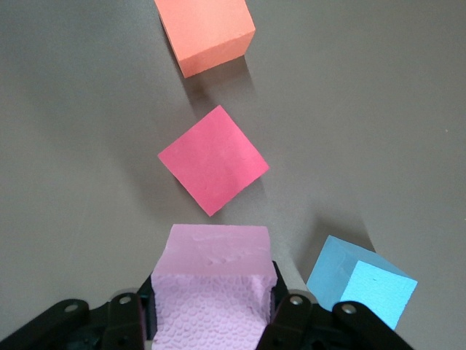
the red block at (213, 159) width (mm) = 60
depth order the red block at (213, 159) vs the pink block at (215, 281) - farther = red block
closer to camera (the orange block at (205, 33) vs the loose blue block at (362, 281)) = orange block
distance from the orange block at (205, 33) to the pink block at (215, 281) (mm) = 166
